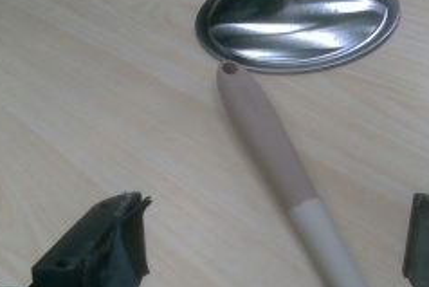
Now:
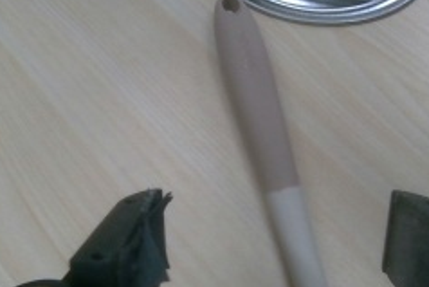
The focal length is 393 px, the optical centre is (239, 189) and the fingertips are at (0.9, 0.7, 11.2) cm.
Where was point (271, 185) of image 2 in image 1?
[291, 202]
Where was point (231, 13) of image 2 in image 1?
[231, 75]
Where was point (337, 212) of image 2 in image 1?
[362, 218]
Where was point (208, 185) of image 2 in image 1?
[234, 215]
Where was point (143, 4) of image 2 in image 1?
[156, 86]
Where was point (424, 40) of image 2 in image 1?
[406, 65]
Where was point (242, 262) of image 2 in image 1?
[277, 277]
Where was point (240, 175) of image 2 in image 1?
[262, 202]
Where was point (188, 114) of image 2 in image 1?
[207, 161]
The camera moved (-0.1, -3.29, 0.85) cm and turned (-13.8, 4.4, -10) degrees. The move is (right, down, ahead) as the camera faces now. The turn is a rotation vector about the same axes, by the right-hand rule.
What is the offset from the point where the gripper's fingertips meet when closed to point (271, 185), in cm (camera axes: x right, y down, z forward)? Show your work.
Same point in image 1: (291, 202)
Lens distortion: small
Corrected for the turn = (291, 202) rotated by (13.8, -4.4, 10) degrees = (267, 113)
Disparity in y = 113 - 185 = -72 px
Pixels from centre = 113 - 189 = -76 px
Depth = (focal length * move down - pixels from centre * move ahead) / disparity = (393 * (-3.29) - (-76) * 0.85) / (-72) = (-1292.97 - (-64.6)) / (-72) = -1228.37 / (-72) = 17.1 cm
Right of the camera = (x - centre x) * depth / focal length = (271 - 239) * 17.1 / 393 = 1.4 cm
Down from the camera = (y - centre y) * depth / focal length = (185 - 189) * 17.1 / 393 = -0.2 cm
Offset = (right, down, depth) - fingertips = (1.4, -0.2, 17.1) - (0.9, 0.7, 11.2) = (0.5, -0.9, 5.9) cm
Between the fingers? no
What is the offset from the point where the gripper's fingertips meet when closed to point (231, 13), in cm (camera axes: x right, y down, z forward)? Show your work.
Same point in image 1: (231, 75)
Lens distortion: small
Corrected for the turn = (231, 75) rotated by (13.8, -4.4, 10) degrees = (229, -40)
Disparity in y = -40 - 13 = -53 px
Pixels from centre = -40 - 189 = -229 px
Depth = (focal length * move down - pixels from centre * move ahead) / disparity = (393 * (-3.29) - (-229) * 0.85) / (-53) = (-1292.97 - (-194.65)) / (-53) = -1098.32 / (-53) = 20.7 cm
Right of the camera = (x - centre x) * depth / focal length = (231 - 239) * 20.7 / 393 = -0.4 cm
Down from the camera = (y - centre y) * depth / focal length = (13 - 189) * 20.7 / 393 = -9.3 cm
Offset = (right, down, depth) - fingertips = (-0.4, -9.3, 20.7) - (0.9, 0.7, 11.2) = (-1.3, -10.0, 9.5) cm
Between the fingers? no
